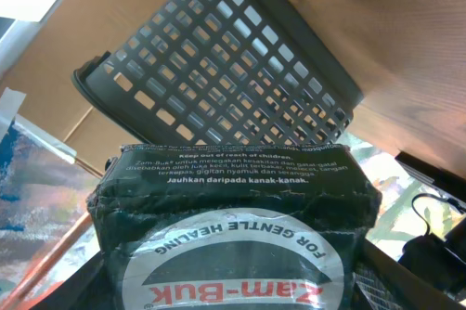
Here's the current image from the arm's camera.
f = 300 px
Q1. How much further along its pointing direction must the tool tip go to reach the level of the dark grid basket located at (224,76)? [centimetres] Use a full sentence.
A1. Ignoring sideways offset, the dark grid basket located at (224,76) is ahead of the fingertips along the gripper's axis by 33.7 cm.

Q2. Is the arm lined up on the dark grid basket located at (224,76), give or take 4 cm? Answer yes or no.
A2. yes

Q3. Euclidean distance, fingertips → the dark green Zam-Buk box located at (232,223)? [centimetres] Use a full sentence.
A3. The distance from the fingertips to the dark green Zam-Buk box located at (232,223) is 3.4 cm.

